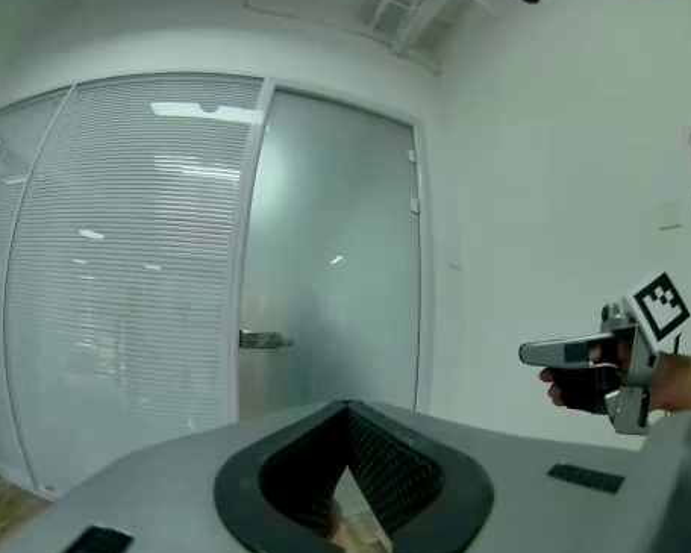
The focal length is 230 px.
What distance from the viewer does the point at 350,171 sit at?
1.09 metres

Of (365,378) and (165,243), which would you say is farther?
(365,378)

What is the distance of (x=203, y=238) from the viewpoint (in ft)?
2.63

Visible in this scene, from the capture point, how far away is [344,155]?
1093mm

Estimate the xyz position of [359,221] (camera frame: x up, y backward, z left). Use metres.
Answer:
(0.260, -1.074, -0.069)

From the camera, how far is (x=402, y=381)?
3.457ft

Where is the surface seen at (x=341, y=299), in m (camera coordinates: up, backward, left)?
(-0.100, -1.000, 0.017)

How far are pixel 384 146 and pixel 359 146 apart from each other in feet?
0.49

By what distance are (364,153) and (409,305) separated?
81.9 centimetres

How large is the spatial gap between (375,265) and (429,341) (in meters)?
0.47

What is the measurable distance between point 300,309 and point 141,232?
0.73 meters

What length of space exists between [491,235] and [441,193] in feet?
1.22

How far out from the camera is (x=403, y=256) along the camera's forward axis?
1.13 m

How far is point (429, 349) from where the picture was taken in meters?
1.08

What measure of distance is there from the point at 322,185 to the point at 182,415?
1168 millimetres

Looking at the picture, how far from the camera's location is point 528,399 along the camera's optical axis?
29.94 inches

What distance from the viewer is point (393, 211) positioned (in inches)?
45.02

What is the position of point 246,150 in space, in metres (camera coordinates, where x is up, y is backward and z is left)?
(0.560, -0.895, 0.429)

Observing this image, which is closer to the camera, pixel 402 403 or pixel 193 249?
pixel 193 249

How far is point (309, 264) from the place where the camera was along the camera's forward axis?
97.1 cm

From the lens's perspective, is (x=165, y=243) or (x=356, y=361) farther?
(x=356, y=361)
